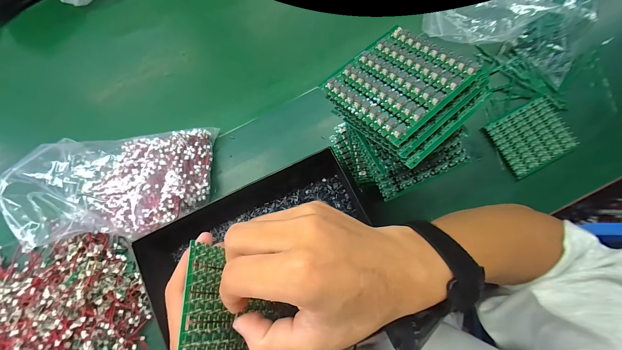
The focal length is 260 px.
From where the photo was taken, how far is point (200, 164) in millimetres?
349

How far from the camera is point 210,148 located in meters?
0.366

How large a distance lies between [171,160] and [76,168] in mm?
99

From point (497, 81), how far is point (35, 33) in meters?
0.776

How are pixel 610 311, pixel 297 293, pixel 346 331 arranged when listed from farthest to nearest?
pixel 610 311
pixel 346 331
pixel 297 293

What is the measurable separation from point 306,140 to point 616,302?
328mm

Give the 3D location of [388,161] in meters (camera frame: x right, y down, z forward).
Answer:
(0.066, -0.011, 0.223)

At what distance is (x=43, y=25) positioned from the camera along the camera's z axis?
0.471 m

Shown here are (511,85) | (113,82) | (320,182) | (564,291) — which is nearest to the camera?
(564,291)

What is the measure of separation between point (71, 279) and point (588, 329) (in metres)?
0.510

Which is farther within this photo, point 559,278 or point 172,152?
point 172,152

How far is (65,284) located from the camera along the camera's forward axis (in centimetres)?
32.4

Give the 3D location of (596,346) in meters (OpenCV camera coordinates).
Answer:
(0.193, 0.116, 0.178)

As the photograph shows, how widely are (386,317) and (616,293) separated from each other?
0.197 m

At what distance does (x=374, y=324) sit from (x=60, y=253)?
42.5 centimetres

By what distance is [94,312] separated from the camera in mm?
319

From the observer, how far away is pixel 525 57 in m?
0.366

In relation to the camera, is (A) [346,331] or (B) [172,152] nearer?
(A) [346,331]

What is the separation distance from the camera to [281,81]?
40.5cm

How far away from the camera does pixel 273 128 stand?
0.384m

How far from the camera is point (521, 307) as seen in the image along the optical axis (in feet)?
0.785

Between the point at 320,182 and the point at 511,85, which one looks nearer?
the point at 320,182

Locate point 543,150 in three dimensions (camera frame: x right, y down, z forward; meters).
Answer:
(0.303, -0.033, 0.343)
